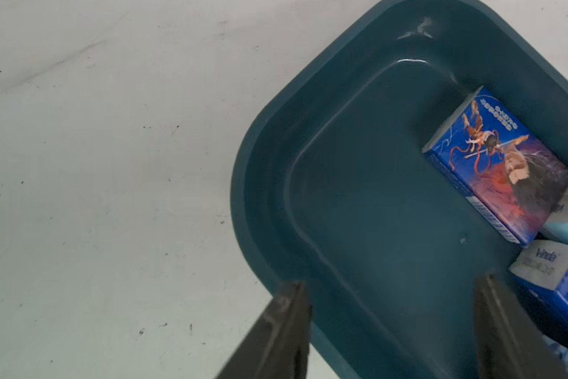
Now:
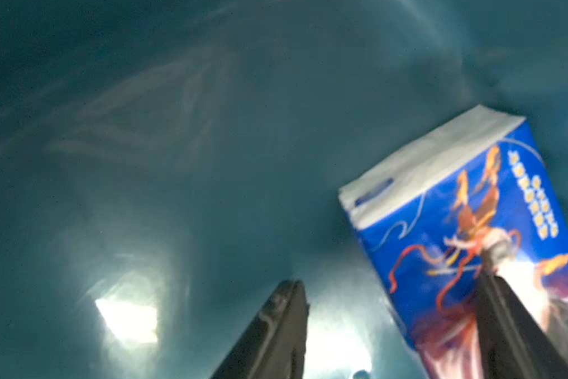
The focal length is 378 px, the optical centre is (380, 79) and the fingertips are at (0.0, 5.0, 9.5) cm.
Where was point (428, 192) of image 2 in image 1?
[455, 125]
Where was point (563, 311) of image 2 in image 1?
[534, 159]
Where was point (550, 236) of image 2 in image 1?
[513, 129]
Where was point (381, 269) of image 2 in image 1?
[444, 161]
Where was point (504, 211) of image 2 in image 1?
[486, 123]
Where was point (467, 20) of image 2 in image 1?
[452, 59]
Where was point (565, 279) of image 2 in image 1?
[529, 145]
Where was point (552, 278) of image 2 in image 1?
[521, 146]
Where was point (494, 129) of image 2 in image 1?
[475, 94]
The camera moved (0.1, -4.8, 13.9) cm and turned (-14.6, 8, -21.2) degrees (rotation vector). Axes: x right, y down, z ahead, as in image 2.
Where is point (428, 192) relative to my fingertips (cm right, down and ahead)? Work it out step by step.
In image 1: (455, 125)
Lens distortion: small
With the camera's turn undone = (455, 125) rotated by (14.6, -8, 21.2) degrees = (398, 44)
Shift in y = 44 - 192 = -148 px
Pixels from centre = 44 - 79 = -35 px
Depth = (focal length × move down - pixels from centre × move ahead) / shift = (378 × (-4.8) - (-35) × 13.9) / (-148) = (-1814.4 - (-486.5)) / (-148) = -1327.9 / (-148) = 9.0 cm
Right of the camera ≈ 1.1 cm
Down from the camera ≈ 2.5 cm
From the fingertips = (right, down, depth) - fingertips = (1.1, 2.5, 9.0) - (0.0, 5.0, 9.5) = (1.1, -2.5, -0.5) cm
If I closed now, would that point be between the fingertips? no
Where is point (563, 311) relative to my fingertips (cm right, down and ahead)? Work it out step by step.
In image 1: (534, 159)
Lens distortion: small
With the camera's turn undone = (534, 159) rotated by (14.6, -8, 21.2) degrees = (453, 99)
Shift in y = 99 - 311 = -212 px
Pixels from centre = 99 - 79 = 20 px
Depth = (focal length × move down - pixels from centre × move ahead) / shift = (378 × (-4.8) - 20 × 13.9) / (-212) = (-1814.4 - 278) / (-212) = -2092.4 / (-212) = 9.9 cm
Right of the camera ≈ 4.7 cm
Down from the camera ≈ 5.7 cm
From the fingertips = (right, down, depth) - fingertips = (4.7, 5.7, 9.9) - (0.0, 5.0, 9.5) = (4.7, 0.7, 0.4) cm
If I closed now, would that point be between the fingertips? maybe
